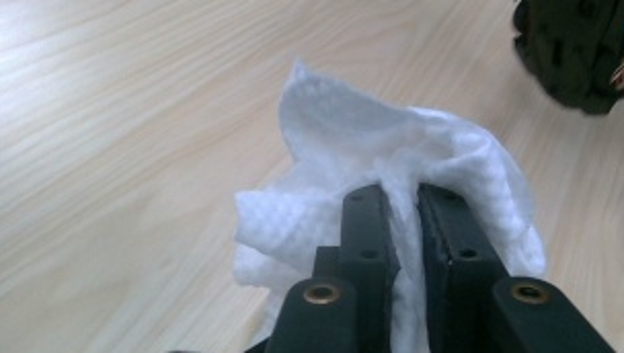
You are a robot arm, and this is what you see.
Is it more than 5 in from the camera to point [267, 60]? yes
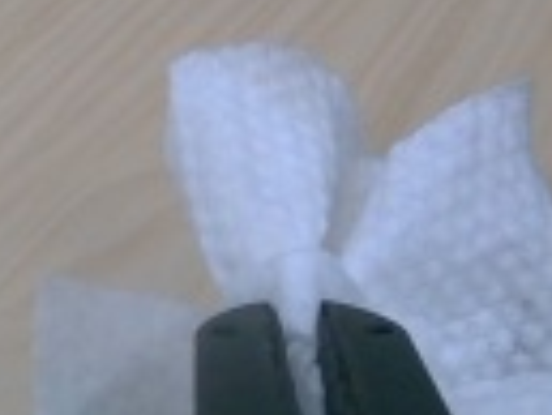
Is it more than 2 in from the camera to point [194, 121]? yes
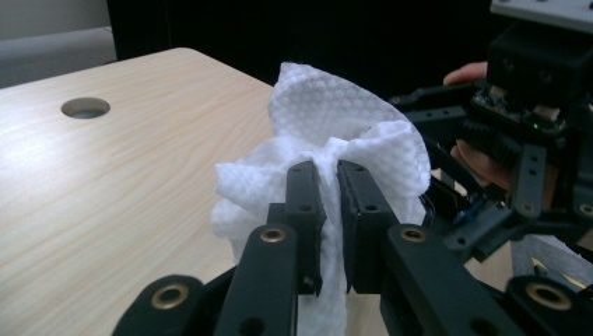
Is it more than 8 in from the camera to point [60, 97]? yes
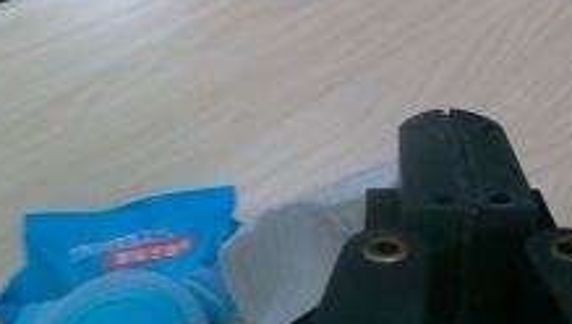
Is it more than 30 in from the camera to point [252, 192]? no
